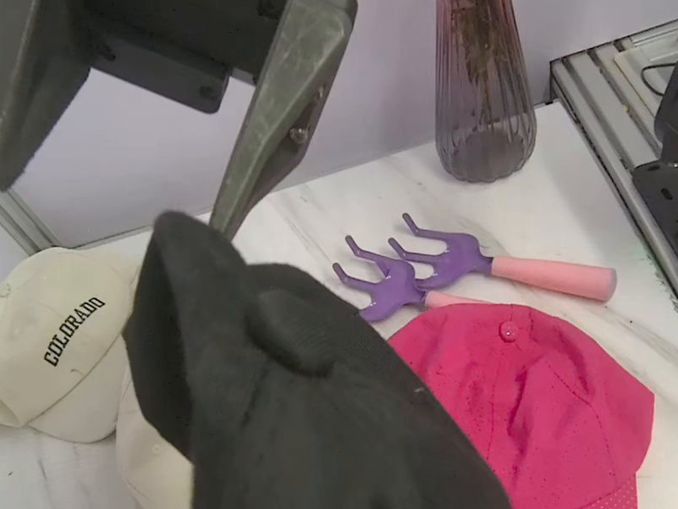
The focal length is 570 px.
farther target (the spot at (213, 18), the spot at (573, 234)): The spot at (573, 234).
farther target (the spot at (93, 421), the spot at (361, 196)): The spot at (361, 196).
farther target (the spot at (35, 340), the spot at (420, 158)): The spot at (420, 158).
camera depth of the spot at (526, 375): 16.4 inches.
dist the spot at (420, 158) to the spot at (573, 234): 8.3 inches.
